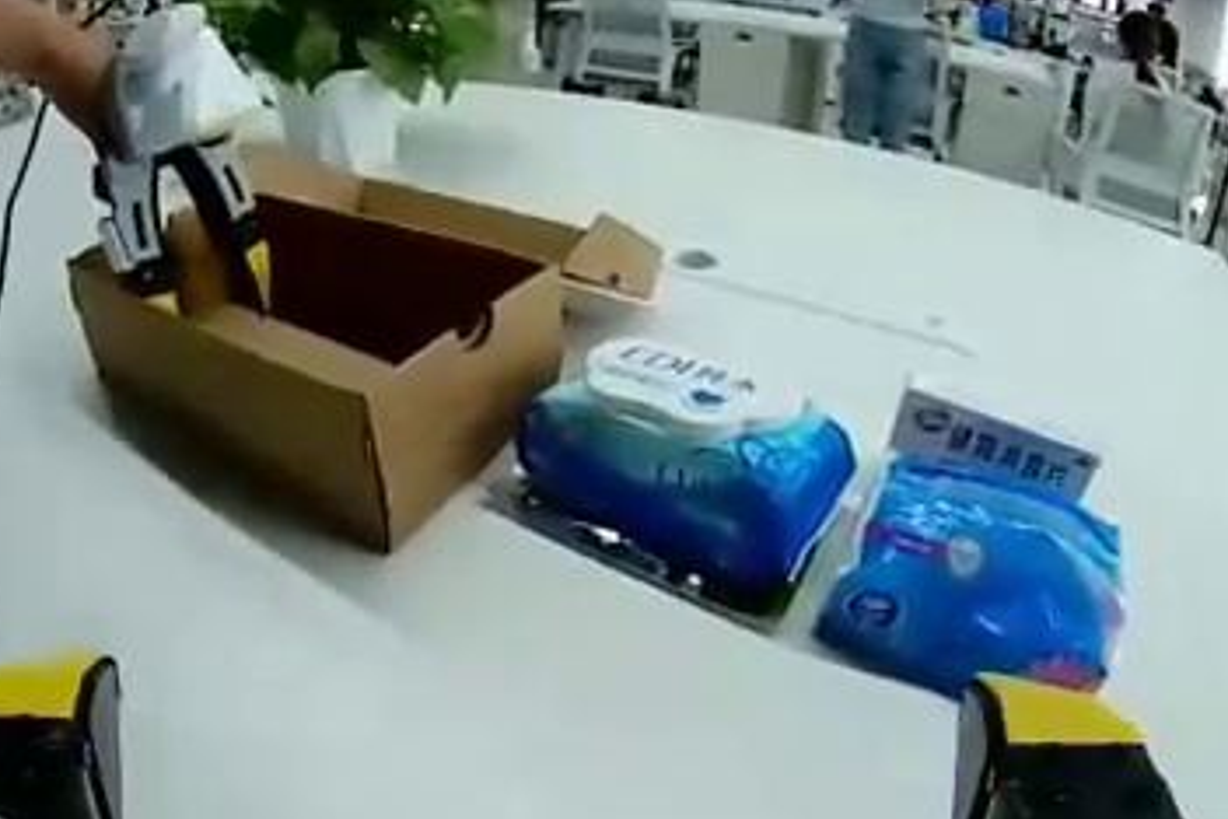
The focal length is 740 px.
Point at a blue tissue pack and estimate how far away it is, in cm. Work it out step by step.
Position in the image: (687, 456)
Edge pixels: (550, 392), (820, 532)
Span in pixels = sqrt((820 - 550)^2 + (532 - 392)^2) = 304 px
Physical span: about 14.0 cm
Depth = focal length * physical span / span in pixels = 740 * 14.0 / 304 = 34.1 cm
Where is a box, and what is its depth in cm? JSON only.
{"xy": [935, 428], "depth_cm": 34.3}
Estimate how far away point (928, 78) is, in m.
2.492
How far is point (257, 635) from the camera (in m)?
0.283
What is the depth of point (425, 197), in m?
0.628
